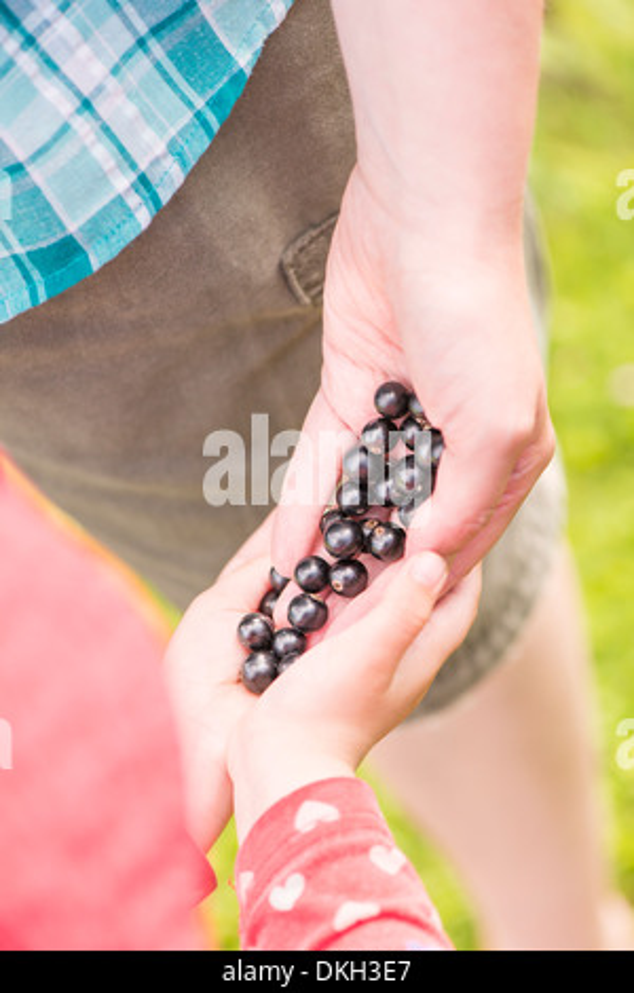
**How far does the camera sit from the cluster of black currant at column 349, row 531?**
The camera is 55.2 centimeters from the cluster of black currant at column 349, row 531.

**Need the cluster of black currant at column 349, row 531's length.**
Looks like 9.8 centimeters.

